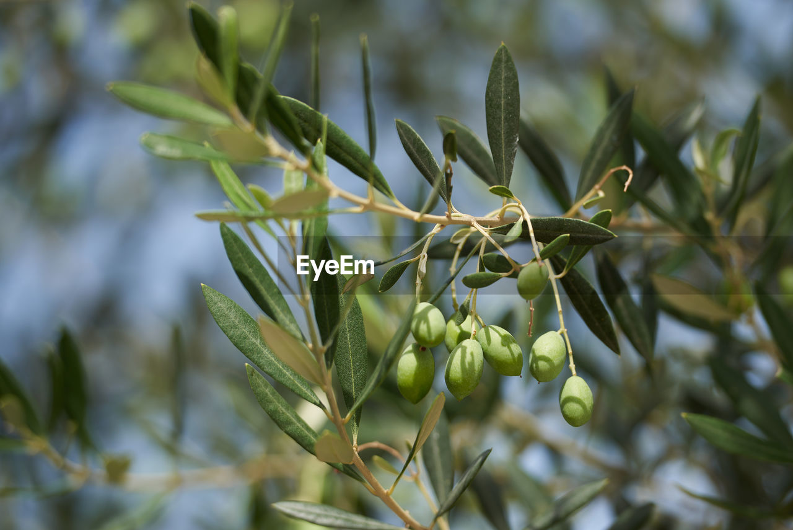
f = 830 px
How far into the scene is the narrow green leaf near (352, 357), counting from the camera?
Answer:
Approximately 27.7 centimeters.
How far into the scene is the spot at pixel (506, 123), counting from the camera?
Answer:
Approximately 28.3 centimeters.
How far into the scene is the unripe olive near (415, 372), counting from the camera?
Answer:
Approximately 25.3 centimeters.
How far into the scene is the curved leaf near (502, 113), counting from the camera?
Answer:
Approximately 28.2 centimeters.
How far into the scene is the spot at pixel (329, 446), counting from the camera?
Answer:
Approximately 25.1 centimeters.
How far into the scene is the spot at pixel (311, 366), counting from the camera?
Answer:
Approximately 25.0 centimeters.
